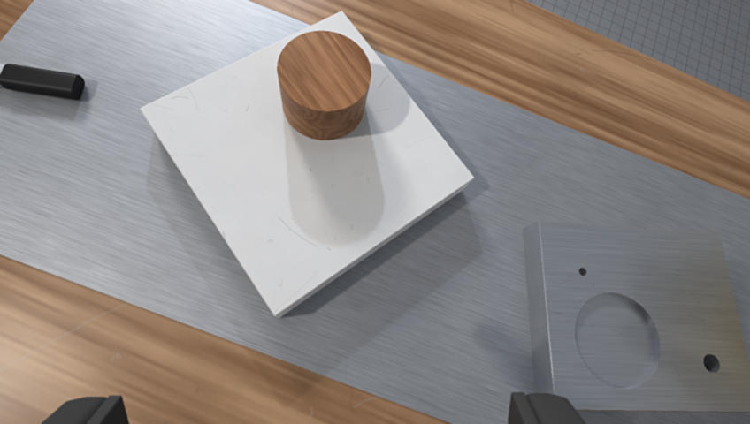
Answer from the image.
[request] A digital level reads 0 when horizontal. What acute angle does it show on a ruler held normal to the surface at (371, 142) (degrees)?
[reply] 90
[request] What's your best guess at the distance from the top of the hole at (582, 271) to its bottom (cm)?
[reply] 0.5
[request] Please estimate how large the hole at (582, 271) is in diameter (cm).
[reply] 0.5
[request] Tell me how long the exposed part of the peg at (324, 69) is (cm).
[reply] 3.2
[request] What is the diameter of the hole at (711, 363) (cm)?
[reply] 1.0
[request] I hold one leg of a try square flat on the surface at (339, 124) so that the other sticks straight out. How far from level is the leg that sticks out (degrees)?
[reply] 0
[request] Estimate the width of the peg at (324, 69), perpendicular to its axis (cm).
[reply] 4.7
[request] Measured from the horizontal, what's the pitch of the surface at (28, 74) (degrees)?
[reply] 0
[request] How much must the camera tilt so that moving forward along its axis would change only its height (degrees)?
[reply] 18
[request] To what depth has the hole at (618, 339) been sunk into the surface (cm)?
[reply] 0.4
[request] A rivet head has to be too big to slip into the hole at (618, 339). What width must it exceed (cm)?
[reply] 5.0
